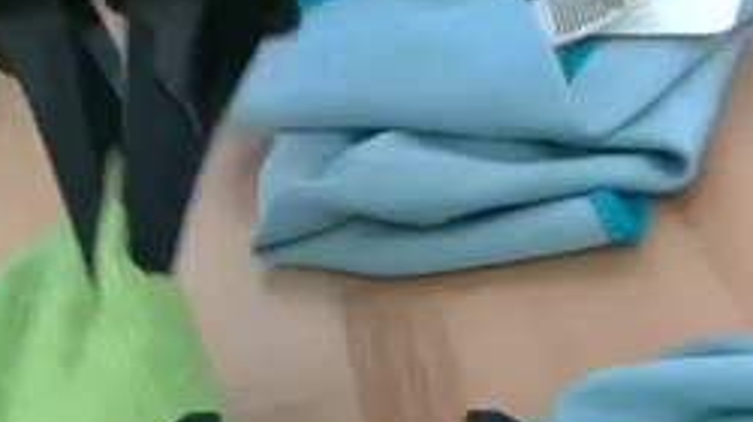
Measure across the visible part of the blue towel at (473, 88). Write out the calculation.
True size ≈ 14.9 cm
Opposite edges: (249, 126), (743, 44)
Apparent size = √((743 − 249)² + (126 − 44)²) = 501 px
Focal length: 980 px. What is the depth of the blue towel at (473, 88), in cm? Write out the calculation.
Depth = focal length × true size ÷ apparent size = 980 × 14.9 ÷ 501 = 29.1 cm
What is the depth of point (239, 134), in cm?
35.6
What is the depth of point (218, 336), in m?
0.282
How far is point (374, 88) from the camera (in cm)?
29.2
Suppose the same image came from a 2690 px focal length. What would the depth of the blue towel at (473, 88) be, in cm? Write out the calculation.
Depth = focal length × true size ÷ apparent size = 2690 × 14.9 ÷ 501 = 80.0 cm
